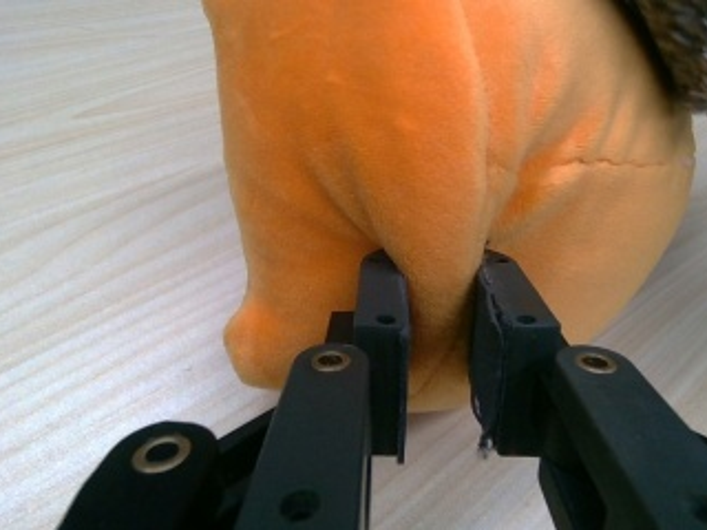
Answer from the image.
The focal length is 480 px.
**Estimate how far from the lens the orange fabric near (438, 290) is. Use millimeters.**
90 mm

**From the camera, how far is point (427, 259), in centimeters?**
9 cm

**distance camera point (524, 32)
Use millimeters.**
97 mm

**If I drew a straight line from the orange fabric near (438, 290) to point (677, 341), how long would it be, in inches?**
5 in

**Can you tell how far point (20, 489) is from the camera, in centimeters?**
13 cm

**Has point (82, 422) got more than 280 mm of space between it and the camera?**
no

